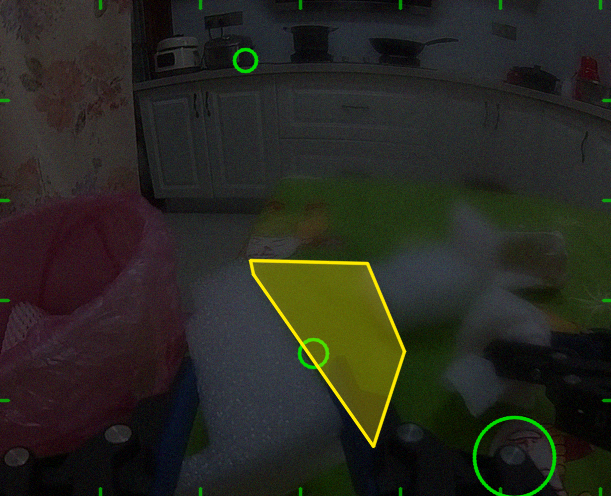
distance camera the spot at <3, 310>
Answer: In this image, the depth of the spot at <3, 310> is roughly 0.241 m.
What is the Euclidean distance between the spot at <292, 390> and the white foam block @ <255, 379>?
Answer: The spot at <292, 390> and the white foam block @ <255, 379> are 0.012 m apart.
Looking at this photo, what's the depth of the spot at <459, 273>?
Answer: Looking through the camera, the spot at <459, 273> is about 0.218 m away.
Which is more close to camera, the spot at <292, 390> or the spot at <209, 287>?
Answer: Between the spot at <292, 390> and the spot at <209, 287>, the lens is nearest to the spot at <292, 390>.
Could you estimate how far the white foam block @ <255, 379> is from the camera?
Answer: Measured from the camera, the white foam block @ <255, 379> is 0.103 m away.
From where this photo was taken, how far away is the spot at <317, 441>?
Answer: Measured from the camera, the spot at <317, 441> is 0.091 m away.
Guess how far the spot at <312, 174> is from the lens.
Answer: The scene depth at the spot at <312, 174> is 1.737 m.
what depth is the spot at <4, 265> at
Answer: Relative to the camera, the spot at <4, 265> sits at a depth of 0.239 m.
